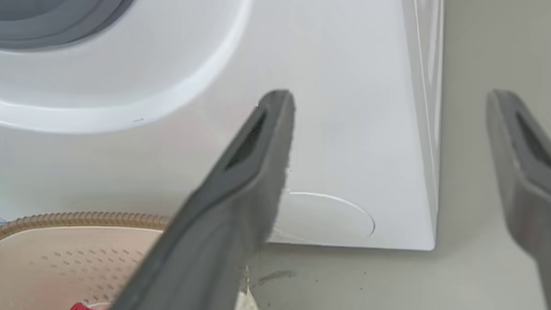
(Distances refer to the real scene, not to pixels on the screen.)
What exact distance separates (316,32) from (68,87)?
25.3cm

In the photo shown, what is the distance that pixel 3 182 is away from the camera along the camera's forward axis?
60.3 centimetres

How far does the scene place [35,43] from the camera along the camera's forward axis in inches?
16.39

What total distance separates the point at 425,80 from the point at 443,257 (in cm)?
24.4

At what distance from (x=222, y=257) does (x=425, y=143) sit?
0.339 metres

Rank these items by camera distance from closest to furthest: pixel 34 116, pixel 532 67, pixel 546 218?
1. pixel 546 218
2. pixel 34 116
3. pixel 532 67

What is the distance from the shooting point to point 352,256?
574mm

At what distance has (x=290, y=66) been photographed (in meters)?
0.337

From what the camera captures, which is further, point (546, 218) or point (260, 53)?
point (260, 53)

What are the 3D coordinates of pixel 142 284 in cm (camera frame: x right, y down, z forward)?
(-1.8, 1.7, 7.5)

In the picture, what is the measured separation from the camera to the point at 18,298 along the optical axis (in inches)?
22.90

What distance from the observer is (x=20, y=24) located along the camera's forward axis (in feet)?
1.334

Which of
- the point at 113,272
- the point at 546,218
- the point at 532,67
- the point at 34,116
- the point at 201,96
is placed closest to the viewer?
the point at 546,218

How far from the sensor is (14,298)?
0.579m

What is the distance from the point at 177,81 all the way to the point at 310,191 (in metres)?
0.155

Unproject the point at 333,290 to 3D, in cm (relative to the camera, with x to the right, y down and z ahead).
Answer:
(6.5, 14.7, 55.8)

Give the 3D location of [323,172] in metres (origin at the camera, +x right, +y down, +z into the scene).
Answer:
(0.042, 0.015, 0.436)

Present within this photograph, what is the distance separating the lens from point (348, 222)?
1.640 ft

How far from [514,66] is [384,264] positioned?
1.175 feet

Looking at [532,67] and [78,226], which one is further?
[532,67]

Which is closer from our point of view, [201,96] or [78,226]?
[201,96]

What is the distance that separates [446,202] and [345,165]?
0.215m

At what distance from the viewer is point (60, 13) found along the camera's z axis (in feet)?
1.252
